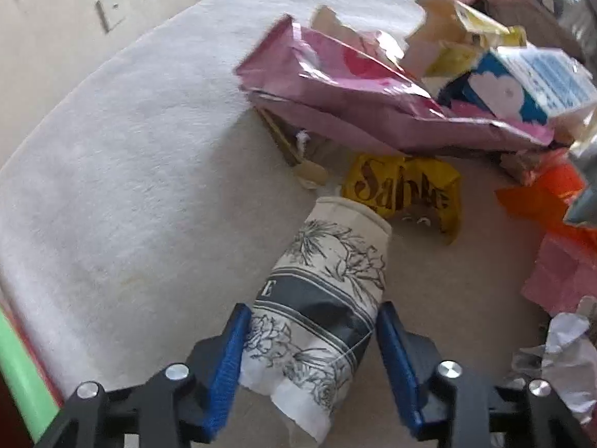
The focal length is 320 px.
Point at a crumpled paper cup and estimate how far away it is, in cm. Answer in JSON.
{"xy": [322, 309], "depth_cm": 10.5}
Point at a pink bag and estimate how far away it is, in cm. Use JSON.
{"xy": [368, 97], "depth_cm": 11.6}
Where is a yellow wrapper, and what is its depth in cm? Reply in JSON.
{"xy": [404, 191], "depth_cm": 14.9}
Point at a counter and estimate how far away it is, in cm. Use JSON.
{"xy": [110, 191], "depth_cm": 16.7}
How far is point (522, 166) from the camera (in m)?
0.163
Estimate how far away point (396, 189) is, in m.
0.150
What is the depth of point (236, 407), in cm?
12.8
